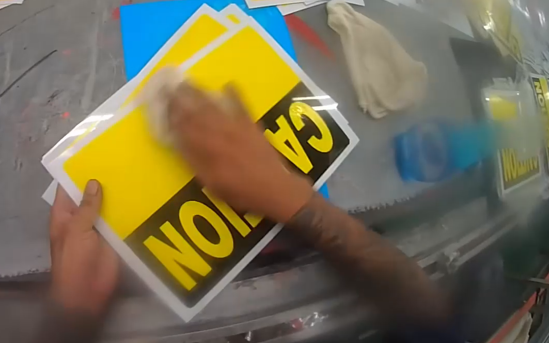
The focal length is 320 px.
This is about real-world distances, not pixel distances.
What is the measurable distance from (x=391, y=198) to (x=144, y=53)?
0.43m

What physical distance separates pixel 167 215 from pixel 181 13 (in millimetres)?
284

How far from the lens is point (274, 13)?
17.79 inches

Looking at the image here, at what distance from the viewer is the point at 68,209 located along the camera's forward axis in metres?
0.29

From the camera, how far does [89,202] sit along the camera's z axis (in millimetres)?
295

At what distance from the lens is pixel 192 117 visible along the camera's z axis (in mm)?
363

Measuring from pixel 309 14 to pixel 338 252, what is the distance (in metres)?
0.37

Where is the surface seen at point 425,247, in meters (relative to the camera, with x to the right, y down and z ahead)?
(0.275, 0.135, 0.509)

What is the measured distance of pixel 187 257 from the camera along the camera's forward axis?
1.166ft

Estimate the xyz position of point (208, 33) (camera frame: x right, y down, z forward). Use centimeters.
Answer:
(-8.6, -19.2, 40.3)

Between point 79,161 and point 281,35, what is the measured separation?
1.106 ft

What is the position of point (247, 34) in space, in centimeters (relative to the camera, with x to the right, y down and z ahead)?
(-3.2, -19.4, 42.4)

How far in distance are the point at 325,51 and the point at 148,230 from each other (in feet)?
1.22

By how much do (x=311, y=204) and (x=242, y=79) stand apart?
186mm

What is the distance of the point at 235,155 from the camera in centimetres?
34.5

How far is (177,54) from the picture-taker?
14.94 inches

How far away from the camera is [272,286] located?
0.41 m

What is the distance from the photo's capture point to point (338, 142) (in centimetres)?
46.0
